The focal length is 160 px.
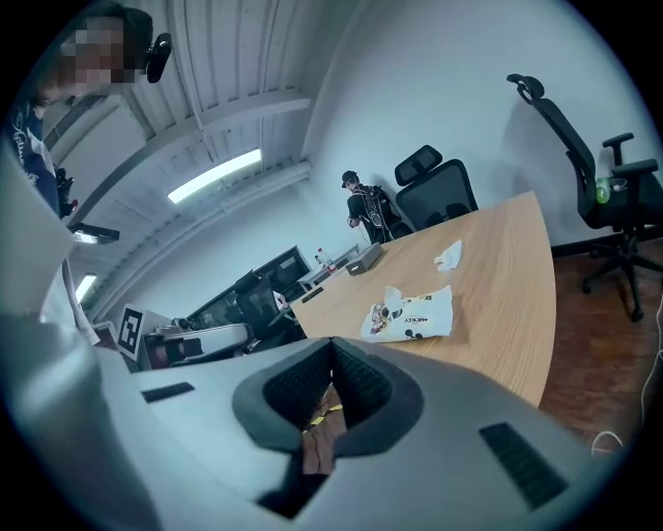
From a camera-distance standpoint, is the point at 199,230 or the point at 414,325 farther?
the point at 199,230

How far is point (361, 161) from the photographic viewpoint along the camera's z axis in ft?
5.650

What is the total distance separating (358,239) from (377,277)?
214.0 centimetres

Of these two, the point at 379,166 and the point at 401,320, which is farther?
the point at 379,166

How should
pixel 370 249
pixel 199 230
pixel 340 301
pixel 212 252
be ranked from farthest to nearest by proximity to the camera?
1. pixel 212 252
2. pixel 199 230
3. pixel 370 249
4. pixel 340 301

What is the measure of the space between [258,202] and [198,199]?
1.194m

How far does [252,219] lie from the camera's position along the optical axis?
2927 mm

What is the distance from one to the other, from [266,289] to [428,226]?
1.533m

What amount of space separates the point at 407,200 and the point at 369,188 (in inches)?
26.81

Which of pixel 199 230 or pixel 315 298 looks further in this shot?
pixel 199 230

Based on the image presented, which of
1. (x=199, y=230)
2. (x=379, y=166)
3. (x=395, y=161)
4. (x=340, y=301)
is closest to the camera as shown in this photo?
(x=340, y=301)

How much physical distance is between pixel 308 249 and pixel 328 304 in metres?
2.655

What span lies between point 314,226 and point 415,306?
10.432 feet

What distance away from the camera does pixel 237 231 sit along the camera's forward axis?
2.832 metres

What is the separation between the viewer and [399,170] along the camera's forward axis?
1.000 m

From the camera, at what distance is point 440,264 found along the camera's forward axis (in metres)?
0.359

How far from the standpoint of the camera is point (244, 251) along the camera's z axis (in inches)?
112.73

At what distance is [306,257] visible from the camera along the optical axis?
320.1 centimetres

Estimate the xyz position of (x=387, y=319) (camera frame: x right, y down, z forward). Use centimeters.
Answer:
(10.2, 10.4, 26.4)

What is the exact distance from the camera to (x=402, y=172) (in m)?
0.989

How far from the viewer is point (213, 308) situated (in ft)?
8.603

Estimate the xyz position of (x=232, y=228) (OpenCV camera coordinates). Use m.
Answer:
(-1.981, -0.681, 2.803)

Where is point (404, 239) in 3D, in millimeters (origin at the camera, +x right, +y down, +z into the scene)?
(438, -141, 878)
